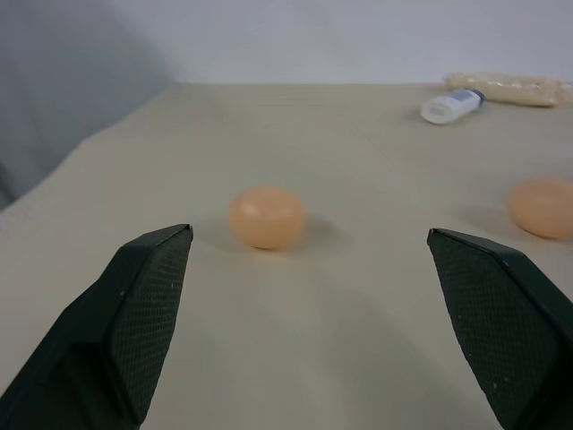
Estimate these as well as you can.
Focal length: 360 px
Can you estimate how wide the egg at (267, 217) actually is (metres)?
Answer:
approximately 0.05 metres
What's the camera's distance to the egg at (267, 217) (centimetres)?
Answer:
approximately 22 centimetres
